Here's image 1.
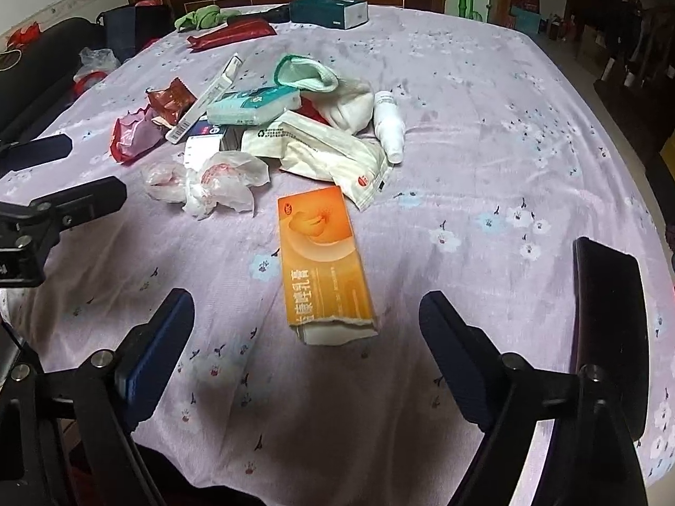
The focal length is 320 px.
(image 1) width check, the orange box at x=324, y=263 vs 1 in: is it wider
Yes.
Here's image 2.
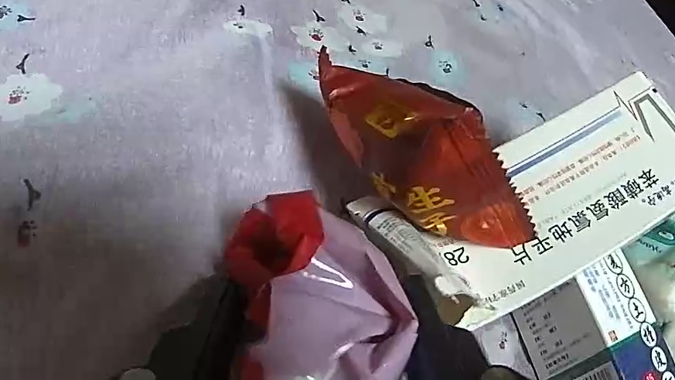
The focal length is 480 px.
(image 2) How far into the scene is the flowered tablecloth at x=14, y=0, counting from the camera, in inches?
6.5
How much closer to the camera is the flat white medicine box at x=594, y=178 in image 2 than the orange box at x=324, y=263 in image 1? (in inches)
2.2
